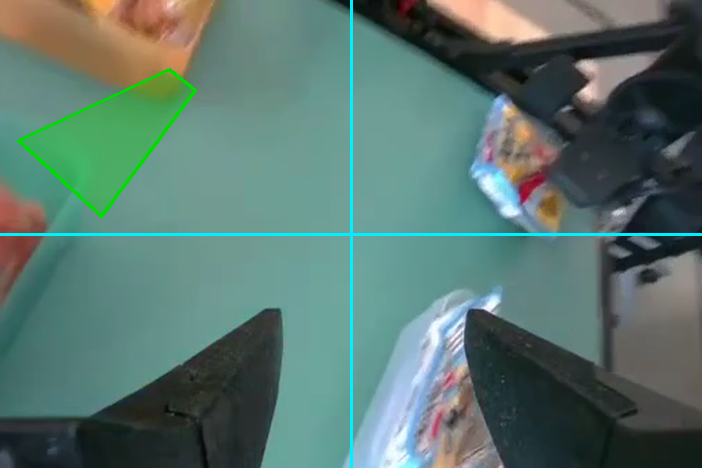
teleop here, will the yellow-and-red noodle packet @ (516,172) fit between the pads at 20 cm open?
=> Yes.
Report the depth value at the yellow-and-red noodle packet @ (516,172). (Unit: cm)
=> 45.9
